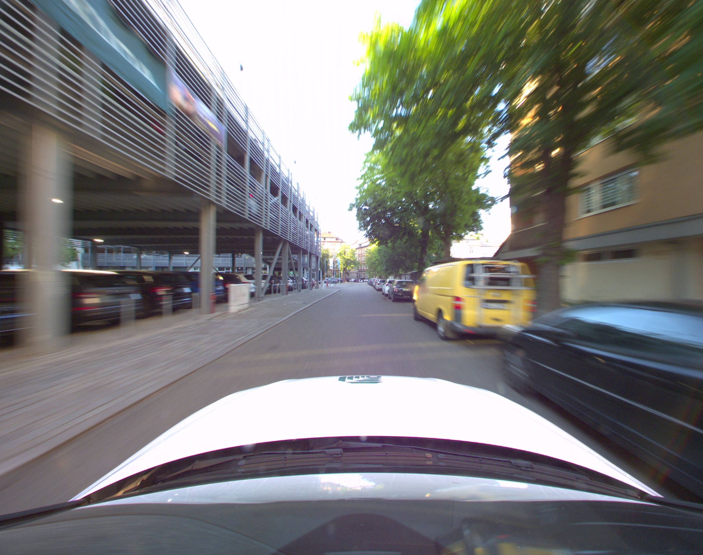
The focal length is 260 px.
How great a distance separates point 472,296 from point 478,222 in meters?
17.7

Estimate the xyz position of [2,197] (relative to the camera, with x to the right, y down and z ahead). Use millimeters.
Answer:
(-17591, -3834, 13070)

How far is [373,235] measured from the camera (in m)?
25.6

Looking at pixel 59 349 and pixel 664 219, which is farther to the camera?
pixel 664 219

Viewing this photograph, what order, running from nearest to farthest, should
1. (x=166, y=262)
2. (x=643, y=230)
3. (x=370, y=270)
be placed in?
1. (x=643, y=230)
2. (x=166, y=262)
3. (x=370, y=270)

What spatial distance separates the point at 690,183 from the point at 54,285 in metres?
15.7

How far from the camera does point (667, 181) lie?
8042 mm

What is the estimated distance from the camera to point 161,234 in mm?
20850

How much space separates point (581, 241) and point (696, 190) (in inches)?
128

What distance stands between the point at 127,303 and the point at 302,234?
1963 centimetres

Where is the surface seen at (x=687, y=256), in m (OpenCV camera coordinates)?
(9.61, -0.56, 7.64)

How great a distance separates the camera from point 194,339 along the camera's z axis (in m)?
6.57

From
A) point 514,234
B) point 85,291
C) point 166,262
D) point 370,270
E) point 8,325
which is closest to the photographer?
point 8,325

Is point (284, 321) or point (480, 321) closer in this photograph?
point (480, 321)

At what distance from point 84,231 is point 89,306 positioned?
2104 cm

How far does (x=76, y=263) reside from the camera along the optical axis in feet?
146

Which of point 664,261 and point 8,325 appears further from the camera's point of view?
point 664,261

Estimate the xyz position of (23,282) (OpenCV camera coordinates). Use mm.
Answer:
(-6794, 129, 5368)

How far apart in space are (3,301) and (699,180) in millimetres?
16612

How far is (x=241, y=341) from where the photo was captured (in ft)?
21.1

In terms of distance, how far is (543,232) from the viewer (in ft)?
26.3

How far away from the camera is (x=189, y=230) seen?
68.2 ft

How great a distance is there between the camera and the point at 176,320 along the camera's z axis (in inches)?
343
